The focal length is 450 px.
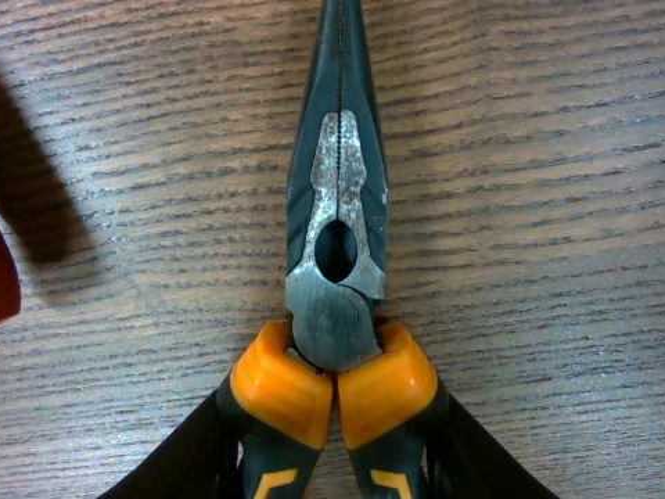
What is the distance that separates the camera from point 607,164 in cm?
8.5

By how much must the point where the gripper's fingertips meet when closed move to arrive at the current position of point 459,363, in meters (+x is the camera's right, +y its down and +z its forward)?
(0.027, -0.010, 0.001)

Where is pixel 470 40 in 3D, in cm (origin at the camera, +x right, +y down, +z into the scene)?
(2.5, -3.7, 8.0)

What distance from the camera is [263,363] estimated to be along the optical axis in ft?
0.25

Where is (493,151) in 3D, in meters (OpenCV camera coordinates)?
(0.031, -0.019, 0.085)

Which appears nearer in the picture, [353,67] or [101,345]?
[353,67]

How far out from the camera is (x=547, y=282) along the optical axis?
0.09 metres

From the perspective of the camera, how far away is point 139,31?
8.2 centimetres

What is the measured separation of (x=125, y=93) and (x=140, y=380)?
61 mm

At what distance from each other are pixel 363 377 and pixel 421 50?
59mm

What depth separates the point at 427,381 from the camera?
76 mm

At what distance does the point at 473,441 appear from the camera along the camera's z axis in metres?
0.07

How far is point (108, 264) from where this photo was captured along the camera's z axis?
0.09 m

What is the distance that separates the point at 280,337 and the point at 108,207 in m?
0.04

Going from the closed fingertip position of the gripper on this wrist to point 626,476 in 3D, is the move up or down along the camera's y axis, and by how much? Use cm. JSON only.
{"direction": "down", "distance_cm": 1.7}

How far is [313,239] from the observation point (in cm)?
7.4

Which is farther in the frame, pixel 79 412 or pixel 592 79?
pixel 79 412

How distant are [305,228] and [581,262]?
5.7 centimetres

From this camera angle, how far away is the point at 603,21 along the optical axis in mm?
79

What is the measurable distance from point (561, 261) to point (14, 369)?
0.397 ft

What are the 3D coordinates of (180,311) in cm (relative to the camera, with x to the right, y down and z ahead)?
(-3.2, 1.3, 9.6)

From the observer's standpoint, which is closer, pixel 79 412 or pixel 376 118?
pixel 376 118

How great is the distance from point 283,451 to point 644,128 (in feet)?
0.29

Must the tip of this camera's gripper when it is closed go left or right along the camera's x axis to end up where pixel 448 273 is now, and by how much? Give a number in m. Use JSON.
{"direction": "right", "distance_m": 0.023}

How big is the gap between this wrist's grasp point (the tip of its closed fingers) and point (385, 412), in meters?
0.02
